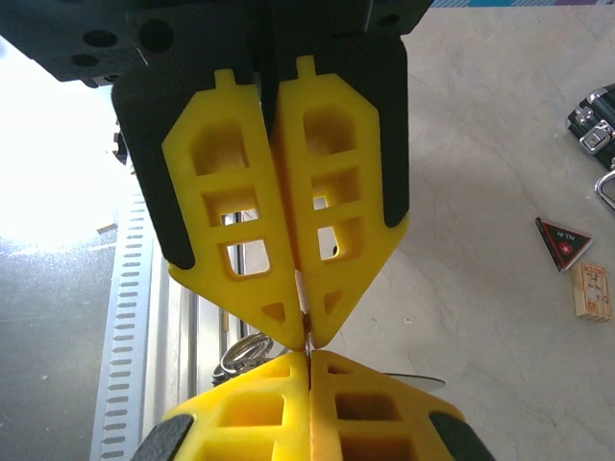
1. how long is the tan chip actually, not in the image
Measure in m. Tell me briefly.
Physically, the tan chip is about 0.060 m in length.
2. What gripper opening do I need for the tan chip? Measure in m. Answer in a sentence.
A grasp on the tan chip requires a jaw opening of about 0.035 m.
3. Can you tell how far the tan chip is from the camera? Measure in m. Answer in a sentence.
The distance from the camera to the tan chip is 0.398 m.
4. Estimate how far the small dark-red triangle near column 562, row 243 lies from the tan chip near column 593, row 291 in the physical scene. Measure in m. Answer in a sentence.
Between the tan chip and the small dark-red triangle, the distance is 0.060 m.
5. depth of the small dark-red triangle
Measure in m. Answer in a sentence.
Looking through the camera, the small dark-red triangle is about 0.430 m away.
